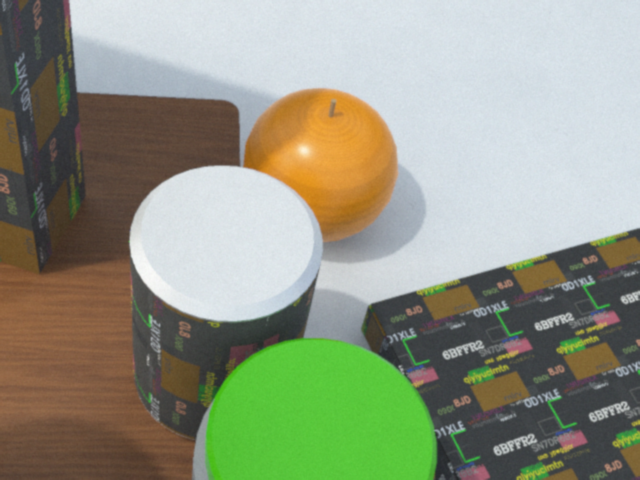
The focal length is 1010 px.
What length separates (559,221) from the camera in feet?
1.829

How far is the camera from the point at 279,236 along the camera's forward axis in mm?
387

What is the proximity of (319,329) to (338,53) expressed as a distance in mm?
198

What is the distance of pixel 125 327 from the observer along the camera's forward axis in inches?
18.94

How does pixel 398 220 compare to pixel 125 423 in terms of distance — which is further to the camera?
pixel 398 220

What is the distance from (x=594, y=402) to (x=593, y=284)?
67mm

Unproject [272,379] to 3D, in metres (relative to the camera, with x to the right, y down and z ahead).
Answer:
(-0.017, 0.050, 0.364)

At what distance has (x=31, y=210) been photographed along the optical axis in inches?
17.85

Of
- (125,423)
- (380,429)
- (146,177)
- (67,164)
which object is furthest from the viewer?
(146,177)

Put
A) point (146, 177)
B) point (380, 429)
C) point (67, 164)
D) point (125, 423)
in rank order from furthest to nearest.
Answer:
point (146, 177)
point (67, 164)
point (125, 423)
point (380, 429)

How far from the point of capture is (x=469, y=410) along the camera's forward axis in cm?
45.3

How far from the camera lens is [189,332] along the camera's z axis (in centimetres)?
37.6

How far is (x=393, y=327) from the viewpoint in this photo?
18.66 inches

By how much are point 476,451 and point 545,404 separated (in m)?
0.043

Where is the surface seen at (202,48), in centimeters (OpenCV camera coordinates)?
(-7.0, -11.4, 60.1)

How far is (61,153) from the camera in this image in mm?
468

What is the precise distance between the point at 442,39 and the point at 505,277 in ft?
0.649

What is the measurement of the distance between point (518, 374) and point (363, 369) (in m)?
0.123

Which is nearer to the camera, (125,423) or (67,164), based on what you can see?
(125,423)

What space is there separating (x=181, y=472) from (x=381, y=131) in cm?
18.6

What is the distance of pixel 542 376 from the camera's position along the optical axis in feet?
1.538

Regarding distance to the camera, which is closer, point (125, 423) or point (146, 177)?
point (125, 423)

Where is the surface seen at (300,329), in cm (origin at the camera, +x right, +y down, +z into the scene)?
(-0.8, 3.6, 40.7)
